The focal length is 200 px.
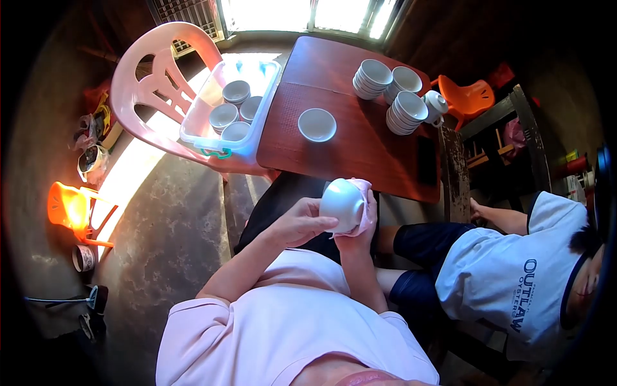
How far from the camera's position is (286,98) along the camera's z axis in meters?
0.557

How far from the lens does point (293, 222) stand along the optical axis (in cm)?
31.4

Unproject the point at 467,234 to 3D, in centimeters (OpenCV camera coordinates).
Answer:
(46.0, 12.5, 42.6)

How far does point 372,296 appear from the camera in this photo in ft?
1.125

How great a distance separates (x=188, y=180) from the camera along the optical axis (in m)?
1.021

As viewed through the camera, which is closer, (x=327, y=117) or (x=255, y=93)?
(x=327, y=117)

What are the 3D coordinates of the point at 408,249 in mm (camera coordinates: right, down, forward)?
(315, 182, 547)

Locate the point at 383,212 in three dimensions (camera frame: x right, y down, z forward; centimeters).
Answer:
(44.4, 12.1, 111.3)

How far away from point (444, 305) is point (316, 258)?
40.8 centimetres

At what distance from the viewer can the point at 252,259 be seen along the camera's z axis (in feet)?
1.096

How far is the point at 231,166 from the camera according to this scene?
637 millimetres

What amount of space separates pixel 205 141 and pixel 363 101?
0.483 m

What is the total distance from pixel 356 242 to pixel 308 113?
34.4 cm

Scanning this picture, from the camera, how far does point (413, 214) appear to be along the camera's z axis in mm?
1069

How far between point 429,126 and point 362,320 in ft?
2.102

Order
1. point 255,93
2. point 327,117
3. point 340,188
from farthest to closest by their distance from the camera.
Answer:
point 255,93 > point 327,117 > point 340,188

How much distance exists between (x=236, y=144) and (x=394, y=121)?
43.1 centimetres

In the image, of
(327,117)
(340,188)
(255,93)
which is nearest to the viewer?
(340,188)

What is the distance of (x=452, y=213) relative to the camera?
22.58 inches

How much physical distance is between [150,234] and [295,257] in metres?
1.077

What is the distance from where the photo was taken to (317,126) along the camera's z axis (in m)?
0.494
